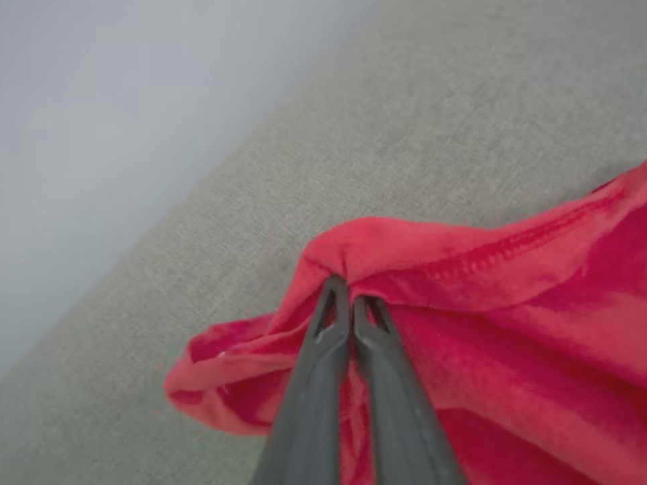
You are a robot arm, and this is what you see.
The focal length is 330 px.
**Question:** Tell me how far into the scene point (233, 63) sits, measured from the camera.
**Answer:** 27.6 centimetres

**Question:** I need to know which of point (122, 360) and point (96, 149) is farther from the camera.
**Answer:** point (96, 149)

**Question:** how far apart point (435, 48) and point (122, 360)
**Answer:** 29.3 centimetres

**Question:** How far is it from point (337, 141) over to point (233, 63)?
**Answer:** 13.0 centimetres

